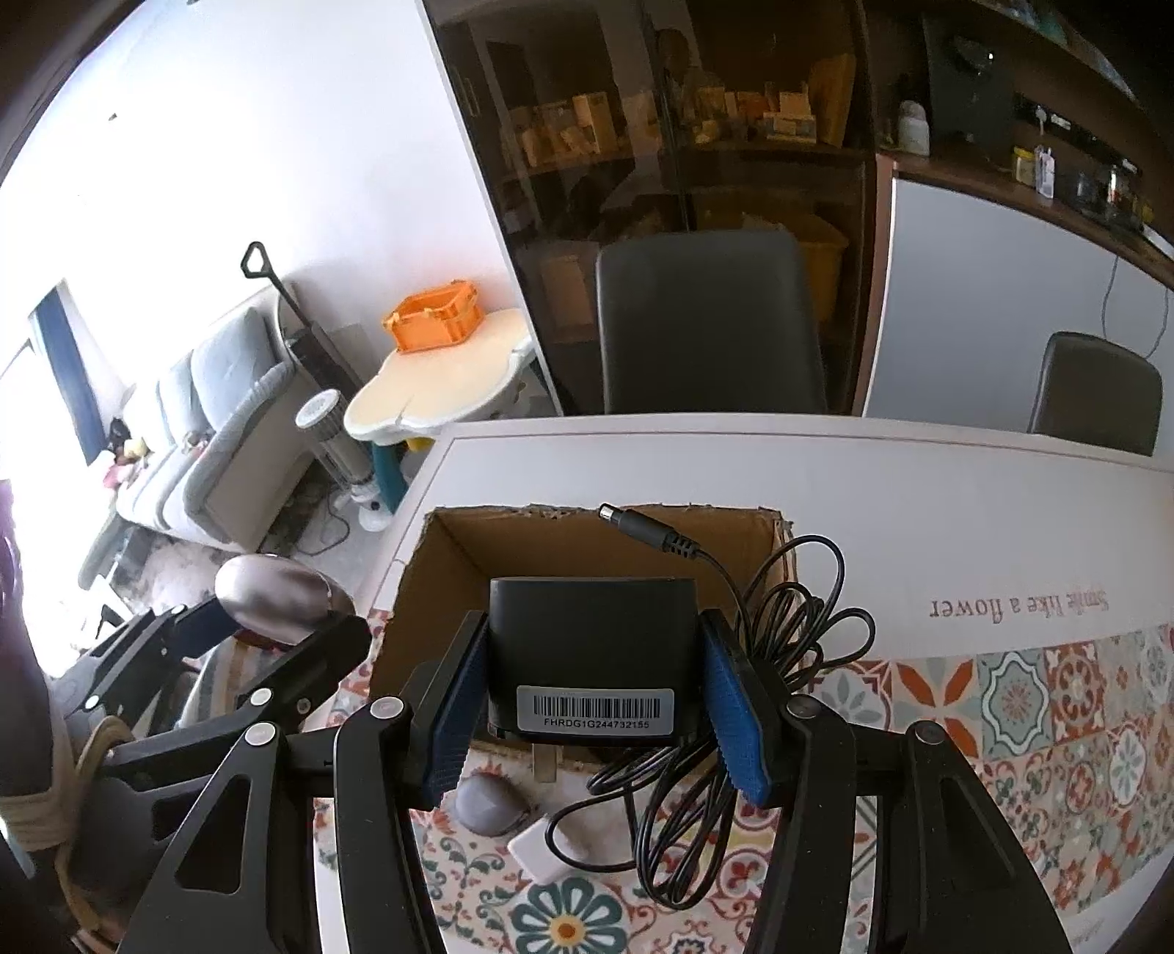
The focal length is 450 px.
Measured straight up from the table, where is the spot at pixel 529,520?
145 mm
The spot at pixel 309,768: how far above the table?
292 mm
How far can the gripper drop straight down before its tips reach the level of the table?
235 mm
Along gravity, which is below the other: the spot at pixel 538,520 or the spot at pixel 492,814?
the spot at pixel 492,814
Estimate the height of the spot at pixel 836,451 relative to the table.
0 mm
